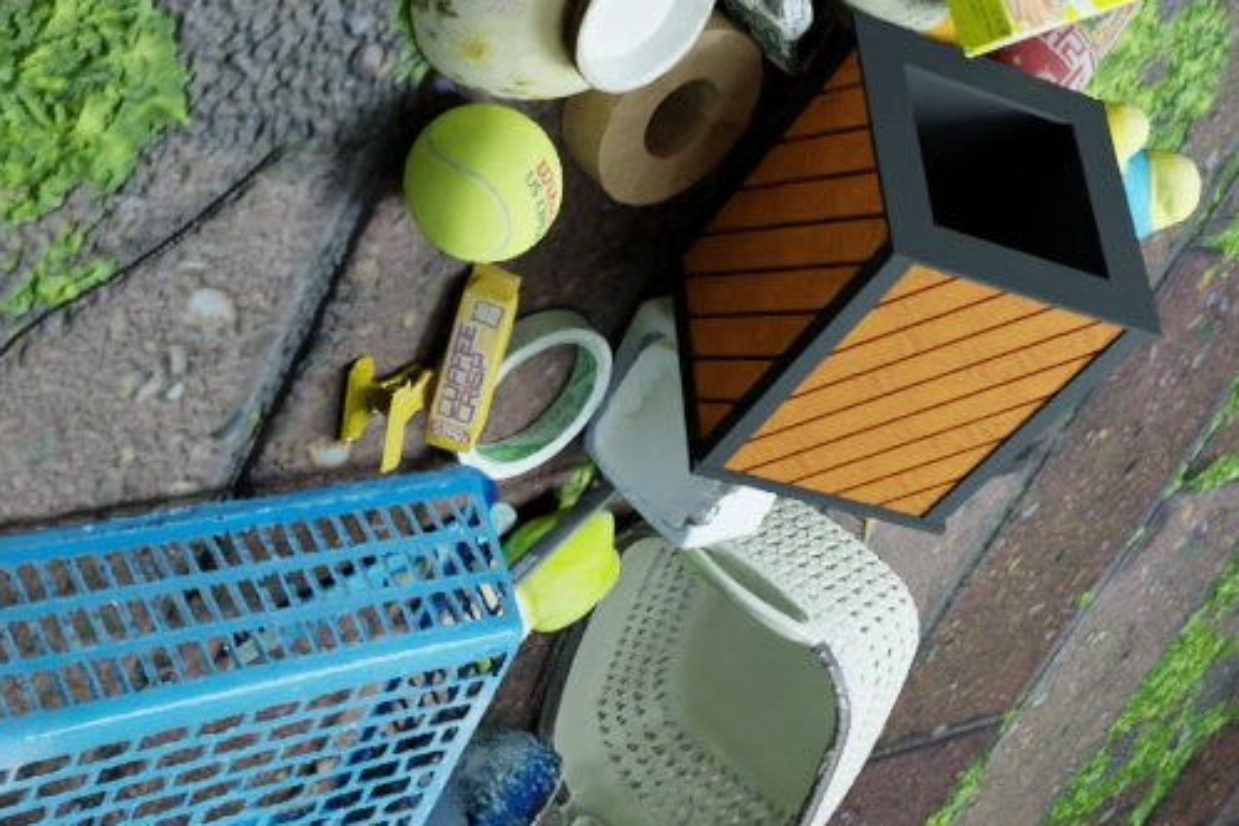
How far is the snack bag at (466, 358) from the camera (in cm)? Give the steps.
Opposite edges: (499, 266), (446, 451)
Real span ≈ 8.8 cm
Span in pixels = sqrt((499 - 446)^2 + (451 - 266)^2) = 192 px
Focal length ≈ 2280 px
Depth = focal length * real span / span in pixels = 2280 * 8.8 / 192 = 104.5 cm
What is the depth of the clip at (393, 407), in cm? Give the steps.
Opposite edges: (404, 367), (386, 474)
Real span ≈ 5.0 cm
Span in pixels = sqrt((404 - 386)^2 + (474 - 367)^2) = 109 px
Depth = focal length * real span / span in pixels = 2280 * 5.0 / 109 = 104.6 cm
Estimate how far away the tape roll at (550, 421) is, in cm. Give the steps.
Opposite edges: (574, 311), (499, 481)
Real span ≈ 9.1 cm
Span in pixels = sqrt((574 - 499)^2 + (481 - 311)^2) = 186 px
Depth = focal length * real span / span in pixels = 2280 * 9.1 / 186 = 111.5 cm
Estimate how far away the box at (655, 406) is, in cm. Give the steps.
Opposite edges: (640, 304), (755, 532)
Real span ≈ 12.8 cm
Span in pixels = sqrt((755 - 640)^2 + (532 - 304)^2) = 255 px
Depth = focal length * real span / span in pixels = 2280 * 12.8 / 255 = 114.4 cm
